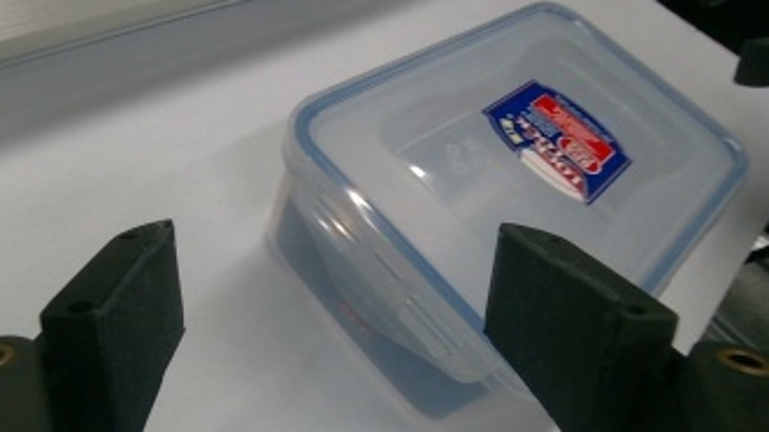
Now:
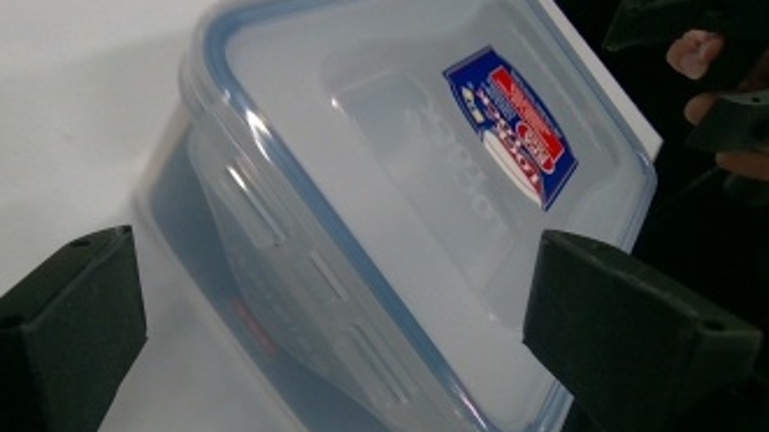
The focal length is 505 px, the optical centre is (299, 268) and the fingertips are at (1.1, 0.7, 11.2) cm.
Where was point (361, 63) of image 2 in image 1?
[410, 118]
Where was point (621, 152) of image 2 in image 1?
[697, 143]
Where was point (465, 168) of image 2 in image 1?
[502, 180]
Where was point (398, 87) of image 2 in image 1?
[440, 129]
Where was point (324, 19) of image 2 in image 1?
[381, 93]
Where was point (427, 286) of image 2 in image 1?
[471, 269]
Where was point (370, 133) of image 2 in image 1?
[417, 166]
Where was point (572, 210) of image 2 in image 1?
[623, 201]
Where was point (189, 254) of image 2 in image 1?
[305, 272]
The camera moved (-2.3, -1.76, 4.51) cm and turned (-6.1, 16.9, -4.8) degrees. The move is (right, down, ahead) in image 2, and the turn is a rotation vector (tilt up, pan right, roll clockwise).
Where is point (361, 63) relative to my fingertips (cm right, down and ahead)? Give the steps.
In image 1: (410, 118)
Lens distortion: small
Corrected for the turn = (410, 118) rotated by (6.1, -16.9, 4.8) degrees = (275, 65)
Shift in x = 275 - 361 = -86 px
Pixels from centre = 275 - 299 = -24 px
Depth = (focal length · move right - pixels from centre · move ahead) / shift = (505 · (-2.3) - (-24) · 4.51) / (-86) = (-1161.5 - (-108.24)) / (-86) = -1053.26 / (-86) = 12.2 cm
Right of the camera = (x - centre x) · depth / focal length = (361 - 299) · 12.2 / 505 = 1.5 cm
Down from the camera = (y - centre y) · depth / focal length = (63 - 268) · 12.2 / 505 = -5.0 cm
From the fingertips = (right, down, depth) - fingertips = (1.5, -5.0, 12.2) - (1.1, 0.7, 11.2) = (0.4, -5.7, 1.0) cm
If I closed now, would that point be between the fingertips? no
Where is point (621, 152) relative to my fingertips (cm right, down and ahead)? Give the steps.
In image 1: (697, 143)
Lens distortion: small
Corrected for the turn = (697, 143) rotated by (6.1, -16.9, 4.8) degrees = (512, 133)
Shift in x = 512 - 621 = -109 px
Pixels from centre = 512 - 299 = 213 px
Depth = (focal length · move right - pixels from centre · move ahead) / shift = (505 · (-2.3) - 213 · 4.51) / (-109) = (-1161.5 - 960.63) / (-109) = -2122.13 / (-109) = 19.5 cm
Right of the camera = (x - centre x) · depth / focal length = (621 - 299) · 19.5 / 505 = 12.4 cm
Down from the camera = (y - centre y) · depth / focal length = (152 - 268) · 19.5 / 505 = -4.5 cm
From the fingertips = (right, down, depth) - fingertips = (12.4, -4.5, 19.5) - (1.1, 0.7, 11.2) = (11.3, -5.2, 8.3) cm
If I closed now, would that point be between the fingertips? no
